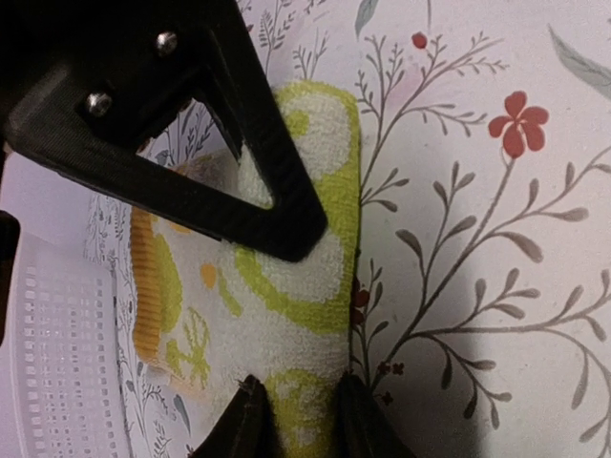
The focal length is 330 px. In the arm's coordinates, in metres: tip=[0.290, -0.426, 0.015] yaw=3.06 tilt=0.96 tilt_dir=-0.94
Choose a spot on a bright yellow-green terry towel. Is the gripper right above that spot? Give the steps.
Bright yellow-green terry towel: pixel (227, 312)
Where the gripper would land: (303, 389)
Offset right in the image ~ -0.013 m
Offset up in the image ~ 0.025 m
Image right, in the arm's axes = (cos(yaw), sin(yaw)) = (cos(3.06), sin(3.06)) = (-0.997, 0.082)
Image up, in the arm's axes = (-sin(yaw), cos(yaw)) = (-0.082, -0.997)
Move = offset right * image right + offset up * image up = -0.013 * (-0.997, 0.082) + 0.025 * (-0.082, -0.997) = (0.011, -0.026) m
New position = tip + move = (0.290, -0.426) + (0.011, -0.026) = (0.301, -0.452) m
Distance to move = sqrt(0.011**2 + (-0.026)**2) = 0.028 m
Lined up (within 0.02 m)? 0.028 >= 0.02, so no
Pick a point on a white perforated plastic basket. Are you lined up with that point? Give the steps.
White perforated plastic basket: pixel (62, 323)
Where the gripper would land: (303, 389)
Offset right in the image ~ -0.241 m
Offset up in the image ~ -0.006 m (measured parallel to the ground, though from here the point appears above the landing spot)
Image right, in the arm's axes = (cos(yaw), sin(yaw)) = (cos(3.06), sin(3.06)) = (-0.997, 0.082)
Image up, in the arm's axes = (-sin(yaw), cos(yaw)) = (-0.082, -0.997)
Move = offset right * image right + offset up * image up = -0.241 * (-0.997, 0.082) + (-0.006) * (-0.082, -0.997) = (0.241, -0.014) m
New position = tip + move = (0.290, -0.426) + (0.241, -0.014) = (0.531, -0.440) m
Distance to move = sqrt(0.241**2 + (-0.014)**2) = 0.241 m
Lined up (within 0.02 m)? 0.241 >= 0.02, so no
